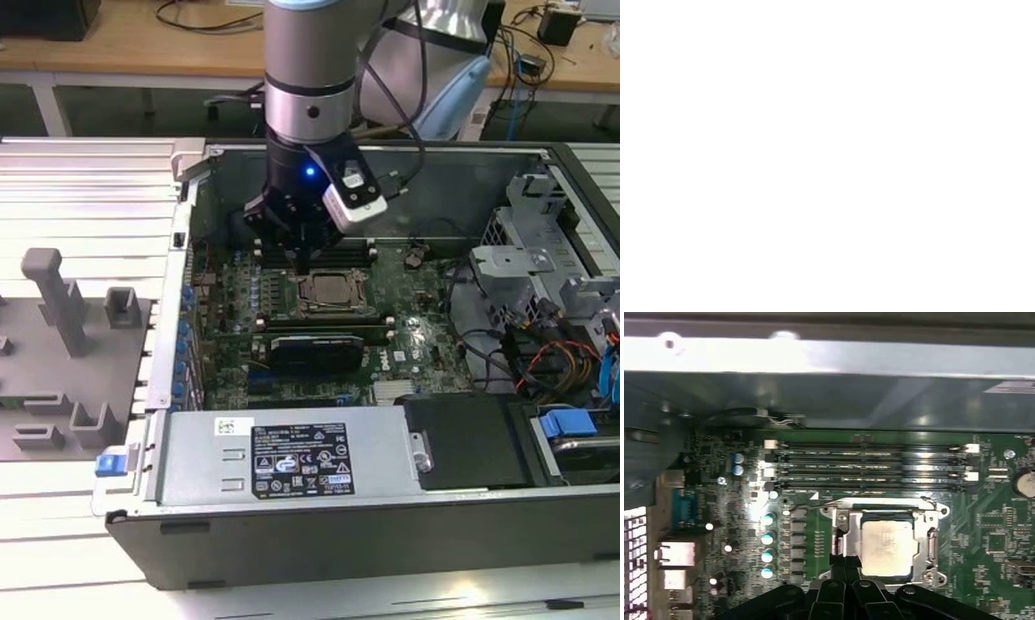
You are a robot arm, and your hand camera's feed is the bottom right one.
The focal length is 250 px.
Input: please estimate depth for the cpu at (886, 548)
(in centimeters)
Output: Relative to the camera, the cpu at (886, 548) sits at a depth of 19.8 centimeters.
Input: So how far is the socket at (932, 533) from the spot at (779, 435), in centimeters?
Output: Between the socket at (932, 533) and the spot at (779, 435), the distance is 14.4 centimeters.
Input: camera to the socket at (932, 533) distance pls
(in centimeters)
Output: In camera coordinates, the socket at (932, 533) has a depth of 20.0 centimeters.
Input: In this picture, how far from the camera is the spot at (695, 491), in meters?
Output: The spot at (695, 491) lies at roughly 0.202 meters from the camera.
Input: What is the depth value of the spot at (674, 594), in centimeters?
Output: The spot at (674, 594) has a depth from the camera of 18.8 centimeters.
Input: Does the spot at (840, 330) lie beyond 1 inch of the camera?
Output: Yes
